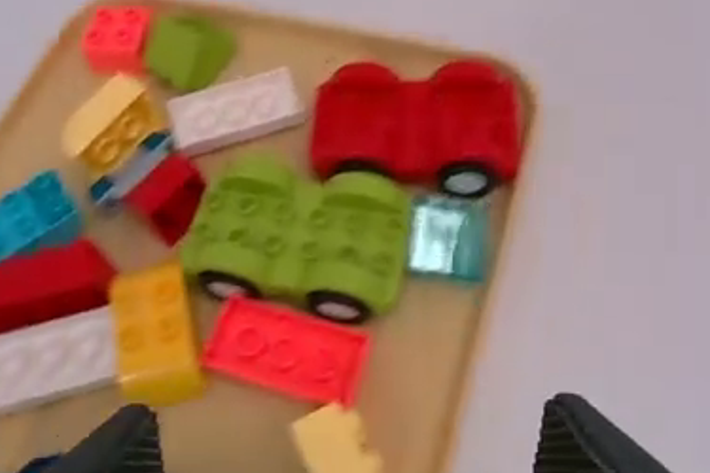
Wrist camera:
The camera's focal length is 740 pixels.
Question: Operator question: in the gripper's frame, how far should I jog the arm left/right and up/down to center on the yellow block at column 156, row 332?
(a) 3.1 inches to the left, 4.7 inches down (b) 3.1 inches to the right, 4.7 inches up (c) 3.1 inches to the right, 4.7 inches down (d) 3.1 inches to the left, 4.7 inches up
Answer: (a)

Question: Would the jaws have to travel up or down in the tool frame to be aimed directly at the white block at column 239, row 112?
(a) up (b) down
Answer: (b)

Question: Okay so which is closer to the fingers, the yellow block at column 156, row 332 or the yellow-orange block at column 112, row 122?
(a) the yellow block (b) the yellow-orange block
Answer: (a)

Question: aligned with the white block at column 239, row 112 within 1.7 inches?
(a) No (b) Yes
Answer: (a)

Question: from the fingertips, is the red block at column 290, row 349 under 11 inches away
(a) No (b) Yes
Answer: (b)

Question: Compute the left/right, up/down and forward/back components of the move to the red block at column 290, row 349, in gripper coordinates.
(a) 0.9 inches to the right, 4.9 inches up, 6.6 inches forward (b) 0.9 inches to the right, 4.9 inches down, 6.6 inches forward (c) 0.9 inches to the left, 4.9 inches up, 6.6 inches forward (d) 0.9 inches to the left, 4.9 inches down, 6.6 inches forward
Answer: (d)

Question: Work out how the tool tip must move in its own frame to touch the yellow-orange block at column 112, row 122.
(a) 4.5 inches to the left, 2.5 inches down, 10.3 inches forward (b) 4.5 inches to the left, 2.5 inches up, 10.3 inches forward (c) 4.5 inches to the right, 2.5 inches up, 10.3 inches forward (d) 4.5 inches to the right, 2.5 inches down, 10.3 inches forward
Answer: (a)

